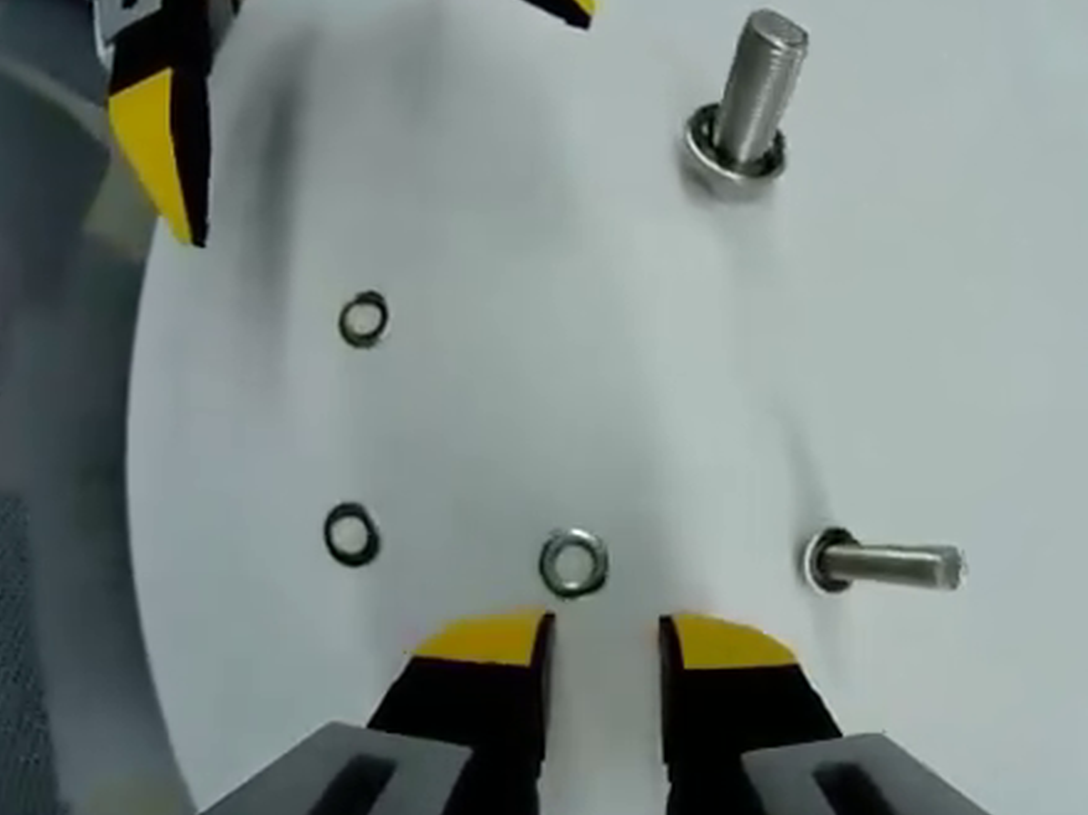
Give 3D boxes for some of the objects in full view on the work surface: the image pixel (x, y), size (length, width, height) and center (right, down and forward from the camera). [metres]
1. silver metal bolt: [833, 561], [0.017, 0.013, 0.061], [0.075, 0.038, 0.103] m
2. silver metal bolt: [734, 147], [0.033, 0.027, 0.066], [0.059, -0.085, 0.131] m

